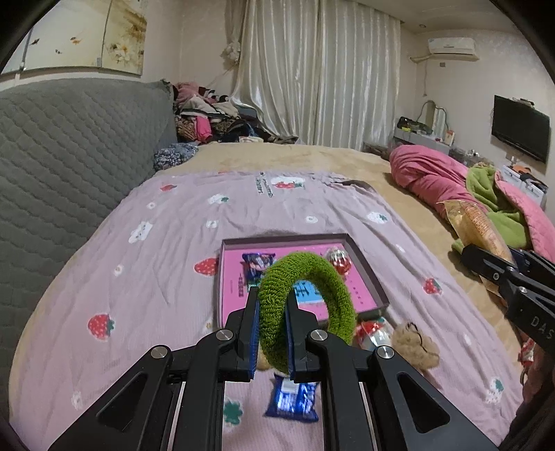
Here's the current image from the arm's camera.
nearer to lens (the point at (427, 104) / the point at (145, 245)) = point at (145, 245)
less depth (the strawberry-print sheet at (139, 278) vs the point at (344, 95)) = strawberry-print sheet at (139, 278)
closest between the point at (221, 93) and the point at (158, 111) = point at (158, 111)
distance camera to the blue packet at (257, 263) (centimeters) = 42.5
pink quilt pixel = (434, 173)
